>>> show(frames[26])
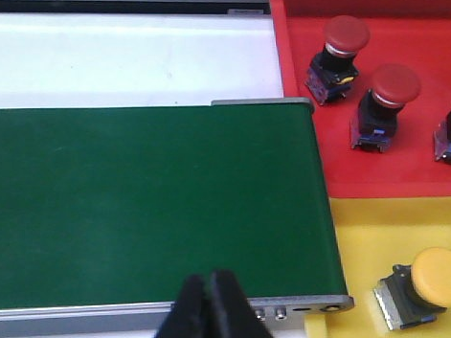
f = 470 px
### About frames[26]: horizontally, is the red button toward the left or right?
right

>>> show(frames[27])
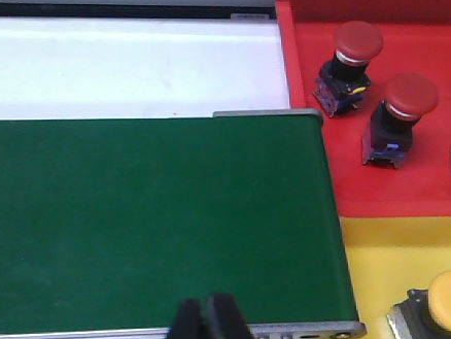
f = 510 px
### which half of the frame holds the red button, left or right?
right

